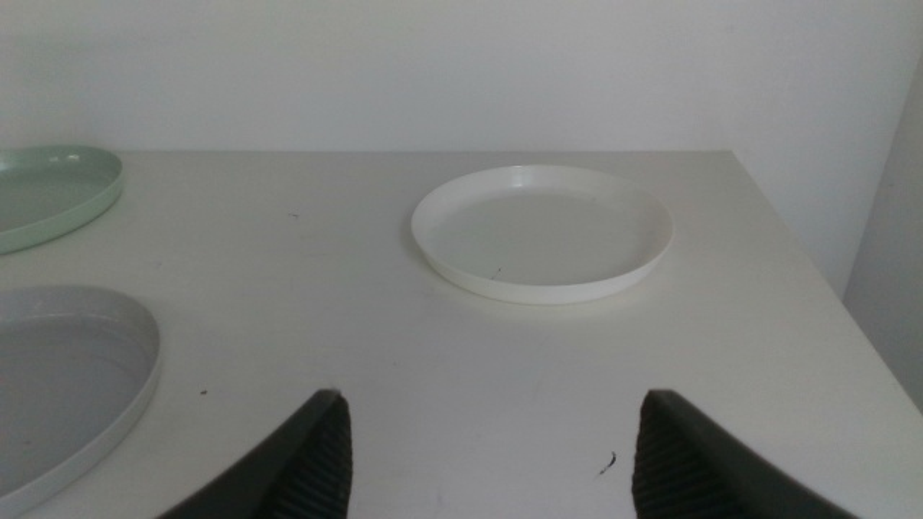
The grey bowl at <59, 382> lies roughly 330 millimetres from the fingertips.
The white bowl at <544, 229> lies roughly 380 millimetres from the fingertips.
